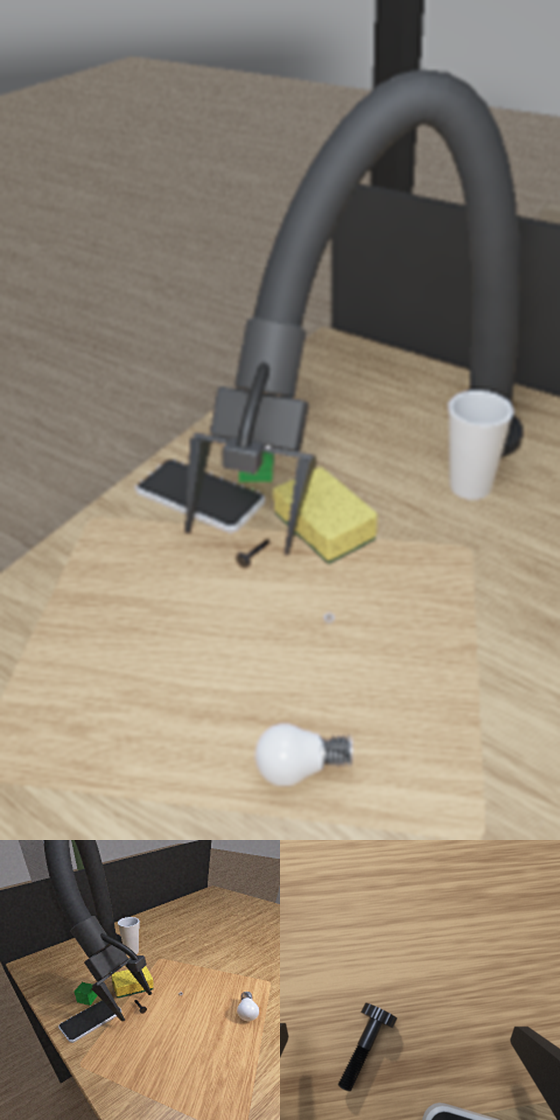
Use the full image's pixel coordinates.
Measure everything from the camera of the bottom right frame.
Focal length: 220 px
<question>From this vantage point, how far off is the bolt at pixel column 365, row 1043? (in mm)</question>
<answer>107</answer>
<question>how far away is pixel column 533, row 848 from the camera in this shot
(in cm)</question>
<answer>17.3</answer>
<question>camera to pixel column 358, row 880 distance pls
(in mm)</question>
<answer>140</answer>
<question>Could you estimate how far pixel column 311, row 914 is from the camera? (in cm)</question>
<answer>12.8</answer>
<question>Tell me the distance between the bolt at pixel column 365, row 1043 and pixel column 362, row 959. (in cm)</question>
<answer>5.0</answer>
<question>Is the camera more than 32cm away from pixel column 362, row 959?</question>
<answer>no</answer>
